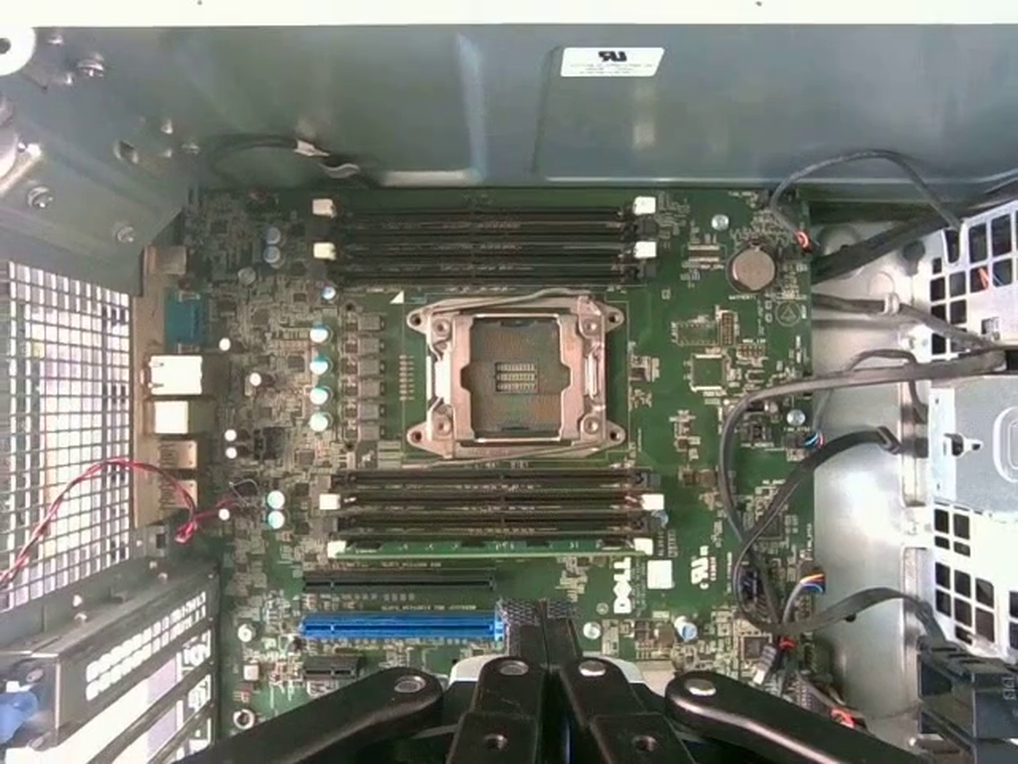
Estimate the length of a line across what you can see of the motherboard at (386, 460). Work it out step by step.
True size: about 25.8 cm
Edge pixels: (163, 460), (716, 460)
Size in pixels = 716 - 163 = 553 px
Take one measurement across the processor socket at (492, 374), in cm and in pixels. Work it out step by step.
True size: about 8.3 cm
Edge pixels: (429, 376), (605, 373)
Size in pixels = sqrt((605 - 429)^2 + (376 - 373)^2) = 176 px
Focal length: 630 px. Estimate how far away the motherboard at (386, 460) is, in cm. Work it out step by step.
Distance = focal length * true size / size in pixels = 630 * 25.8 / 553 = 29.4 cm
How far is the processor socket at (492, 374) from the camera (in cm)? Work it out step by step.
Distance = focal length * true size / size in pixels = 630 * 8.3 / 176 = 29.7 cm
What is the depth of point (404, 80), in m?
0.206
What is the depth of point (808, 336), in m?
0.302
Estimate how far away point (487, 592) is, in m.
0.298
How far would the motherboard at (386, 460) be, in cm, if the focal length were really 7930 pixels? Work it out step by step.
Distance = focal length * true size / size in pixels = 7930 * 25.8 / 553 = 370.0 cm
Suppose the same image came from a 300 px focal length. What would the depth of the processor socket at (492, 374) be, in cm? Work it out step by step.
Distance = focal length * true size / size in pixels = 300 * 8.3 / 176 = 14.1 cm
